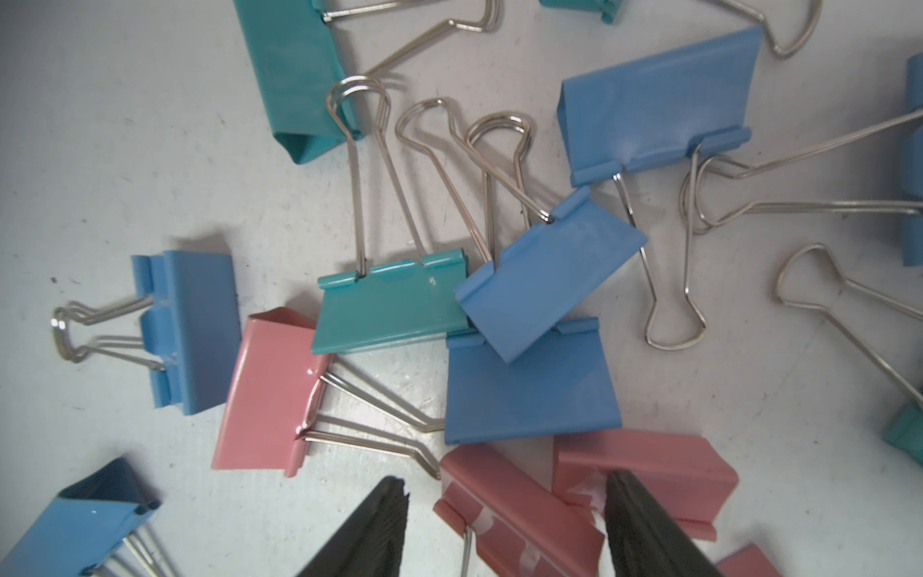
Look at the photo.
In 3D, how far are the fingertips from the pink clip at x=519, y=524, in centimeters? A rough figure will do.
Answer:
1 cm
